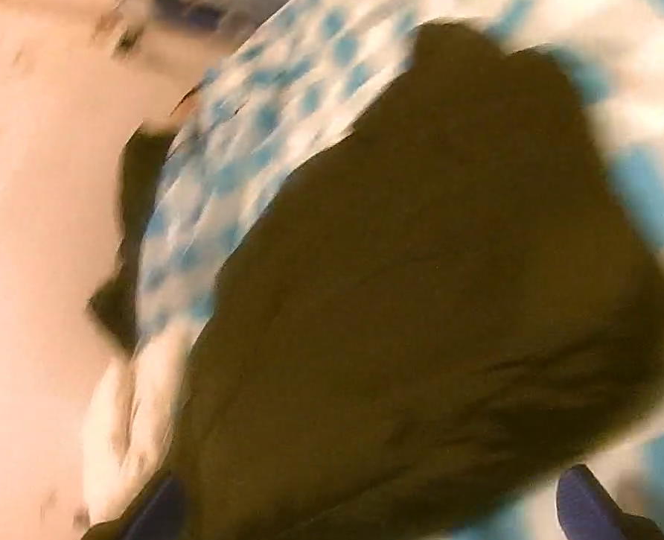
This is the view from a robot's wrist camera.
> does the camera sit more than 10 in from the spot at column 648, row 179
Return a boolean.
false
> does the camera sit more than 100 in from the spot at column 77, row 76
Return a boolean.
false
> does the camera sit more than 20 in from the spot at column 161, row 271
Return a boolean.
true
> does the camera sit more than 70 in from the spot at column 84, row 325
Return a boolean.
false
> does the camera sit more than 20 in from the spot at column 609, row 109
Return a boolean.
false
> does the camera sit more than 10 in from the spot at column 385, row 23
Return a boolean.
true
